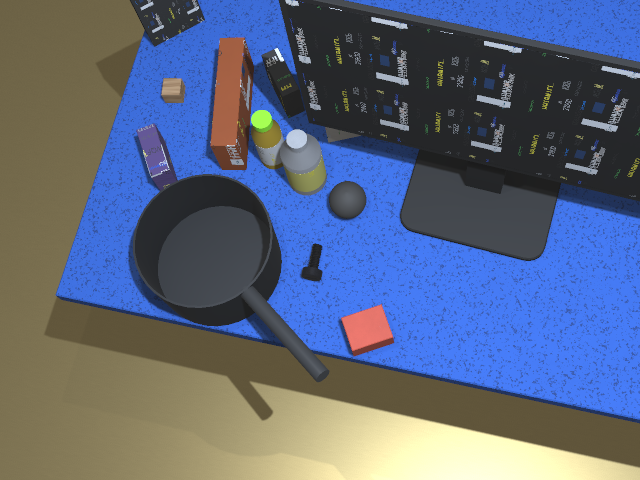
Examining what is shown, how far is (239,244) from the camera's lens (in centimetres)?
139.4

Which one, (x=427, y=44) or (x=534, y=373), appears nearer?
(x=427, y=44)

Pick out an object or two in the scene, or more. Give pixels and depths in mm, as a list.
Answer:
- box (232, 104): 1377 mm
- monitor (471, 116): 1149 mm

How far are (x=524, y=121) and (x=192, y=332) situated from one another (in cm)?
136.3

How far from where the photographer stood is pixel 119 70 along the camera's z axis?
2574 mm

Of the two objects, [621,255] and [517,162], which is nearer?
[517,162]

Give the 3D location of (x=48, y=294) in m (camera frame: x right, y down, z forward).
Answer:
(-0.706, 0.142, 2.370)

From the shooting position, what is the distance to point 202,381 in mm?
2252

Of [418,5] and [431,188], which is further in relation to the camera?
[418,5]

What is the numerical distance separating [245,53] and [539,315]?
23.60 inches

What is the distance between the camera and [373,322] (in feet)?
4.252

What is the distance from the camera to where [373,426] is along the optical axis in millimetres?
2174

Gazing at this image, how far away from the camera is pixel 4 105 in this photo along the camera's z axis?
8.445 feet

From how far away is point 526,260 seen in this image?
4.398 ft

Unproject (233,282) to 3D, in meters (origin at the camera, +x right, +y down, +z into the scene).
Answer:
(-0.130, 0.064, 1.374)

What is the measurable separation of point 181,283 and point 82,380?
102.1cm

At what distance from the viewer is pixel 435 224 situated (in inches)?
53.79

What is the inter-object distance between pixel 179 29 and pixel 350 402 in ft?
3.444
